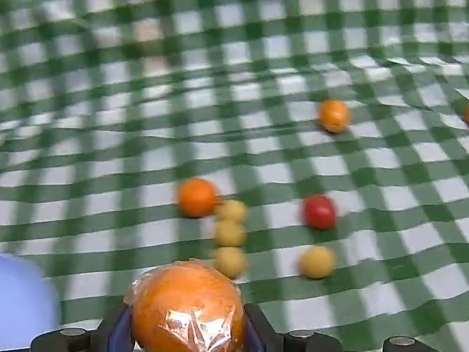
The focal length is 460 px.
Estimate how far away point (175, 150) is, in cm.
52.7
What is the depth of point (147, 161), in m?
0.523
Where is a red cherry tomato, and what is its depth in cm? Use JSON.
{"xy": [318, 208], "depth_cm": 39.2}
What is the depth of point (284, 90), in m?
0.578
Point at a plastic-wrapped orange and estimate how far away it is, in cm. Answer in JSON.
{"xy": [186, 310], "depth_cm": 12.5}
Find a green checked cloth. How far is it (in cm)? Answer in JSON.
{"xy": [132, 8], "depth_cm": 61.8}
